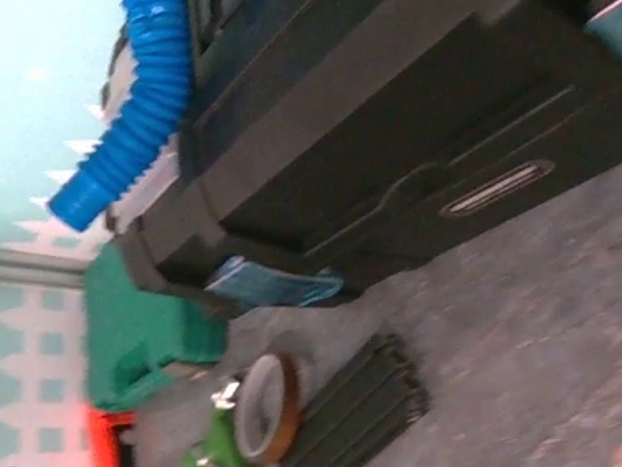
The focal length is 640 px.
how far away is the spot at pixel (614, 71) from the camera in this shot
Approximately 9.0 inches
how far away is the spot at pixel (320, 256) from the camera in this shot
Approximately 13.8 inches
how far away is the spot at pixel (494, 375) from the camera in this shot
Approximately 14.7 inches
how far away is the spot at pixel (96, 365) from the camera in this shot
Approximately 28.8 inches
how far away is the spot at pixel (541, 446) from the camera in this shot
Approximately 13.4 inches
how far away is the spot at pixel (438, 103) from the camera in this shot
Approximately 9.8 inches
